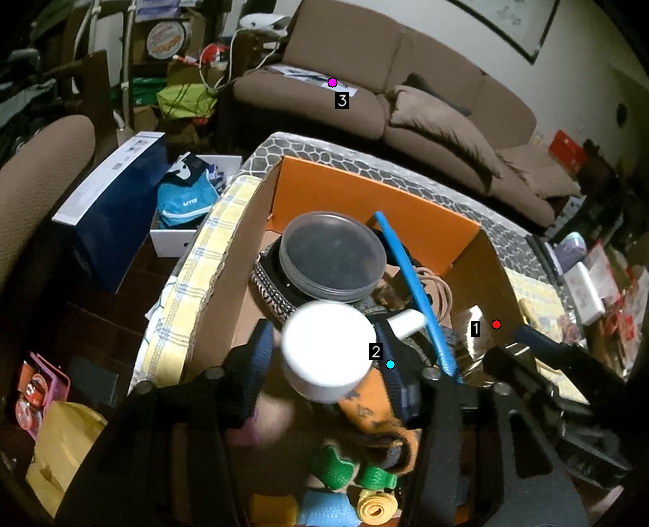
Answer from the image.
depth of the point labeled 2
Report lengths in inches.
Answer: about 3.2 inches
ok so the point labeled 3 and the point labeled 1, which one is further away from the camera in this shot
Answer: the point labeled 3
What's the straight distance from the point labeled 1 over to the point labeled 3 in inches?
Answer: about 43.8 inches
